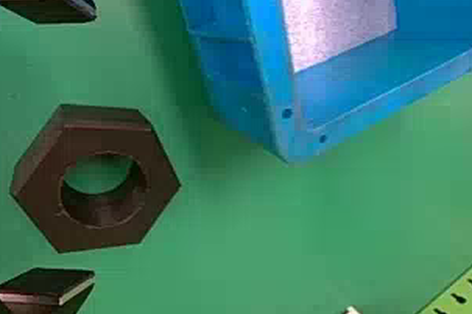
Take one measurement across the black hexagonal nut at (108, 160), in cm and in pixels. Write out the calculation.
True size ≈ 9.4 cm
Edge pixels: (49, 241), (142, 116)
Size in pixels = √((142 − 49)² + (241 − 116)²) = 156 px
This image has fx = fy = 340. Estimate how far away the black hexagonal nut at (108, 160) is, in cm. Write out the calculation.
Distance from the camera = focal length × true size ÷ size in pixels = 340 × 9.4 ÷ 156 = 20.5 cm
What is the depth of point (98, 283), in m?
0.280
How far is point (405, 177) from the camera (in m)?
0.453
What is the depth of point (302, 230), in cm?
38.5
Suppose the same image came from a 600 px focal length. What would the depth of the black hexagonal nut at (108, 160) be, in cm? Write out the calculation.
Distance from the camera = focal length × true size ÷ size in pixels = 600 × 9.4 ÷ 156 = 36.2 cm
